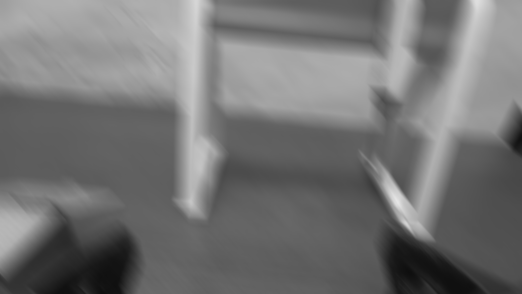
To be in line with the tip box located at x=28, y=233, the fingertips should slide 200 millimeters left.
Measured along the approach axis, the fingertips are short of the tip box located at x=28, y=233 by 89 millimeters.
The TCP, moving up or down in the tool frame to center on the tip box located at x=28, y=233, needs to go 98 millimeters down.
